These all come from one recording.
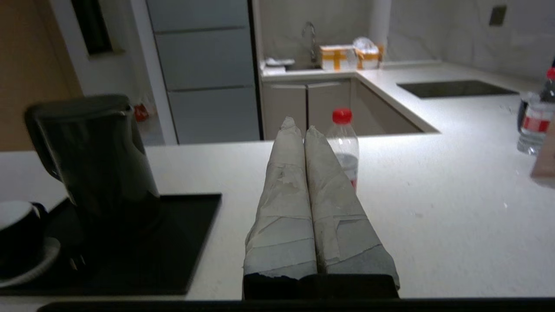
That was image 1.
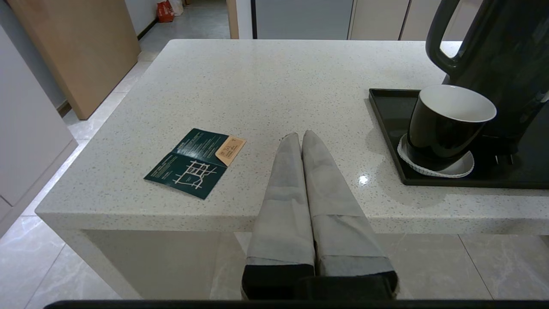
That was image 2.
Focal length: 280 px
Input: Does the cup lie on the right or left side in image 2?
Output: Right
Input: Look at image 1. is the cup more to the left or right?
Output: Left
